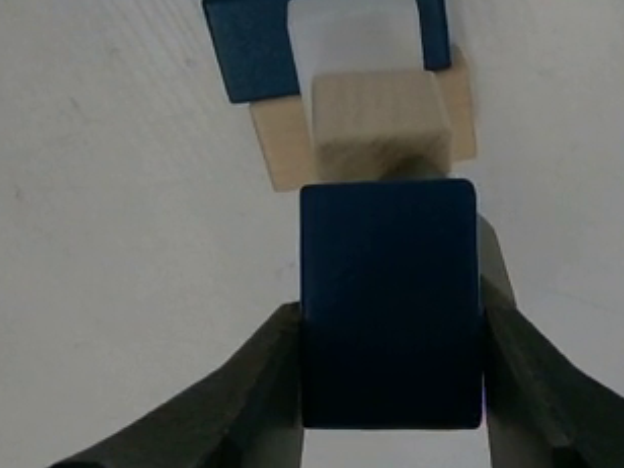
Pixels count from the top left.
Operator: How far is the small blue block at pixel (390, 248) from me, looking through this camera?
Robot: roughly 133 millimeters
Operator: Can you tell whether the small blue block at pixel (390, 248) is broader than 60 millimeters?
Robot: no
